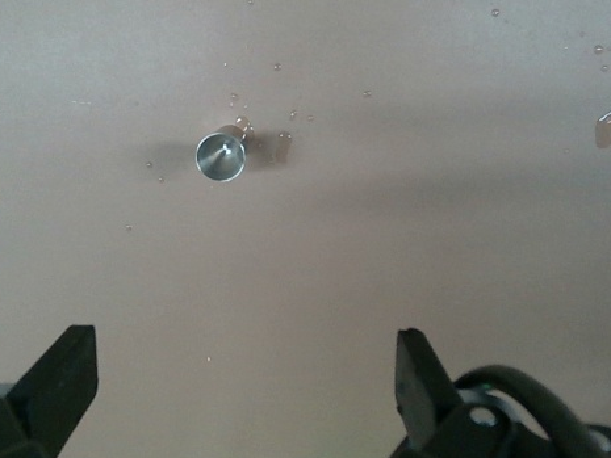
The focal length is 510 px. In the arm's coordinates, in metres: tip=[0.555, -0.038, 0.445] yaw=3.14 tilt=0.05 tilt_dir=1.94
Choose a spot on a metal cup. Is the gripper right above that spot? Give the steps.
Metal cup: at (220, 151)
Spot straight below the gripper: (263, 164)
Offset right in the picture ≈ -0.047 m
Offset up in the picture ≈ 0.021 m
Picture right, in the arm's axes = (cos(yaw), sin(yaw)) = (cos(3.14), sin(3.14)) = (-1.000, 0.002)
Picture up, in the arm's axes = (-sin(yaw), cos(yaw)) = (-0.002, -1.000)
Move = offset right × picture right + offset up × picture up = -0.047 × (-1.000, 0.002) + 0.021 × (-0.002, -1.000) = (0.047, -0.021) m
New position = tip + move = (0.555, -0.038) + (0.047, -0.021) = (0.602, -0.059) m
Distance to move = √(0.047² + (-0.021)²) = 0.051 m
Lined up (within 0.02 m)? 0.051 ≥ 0.02, so no
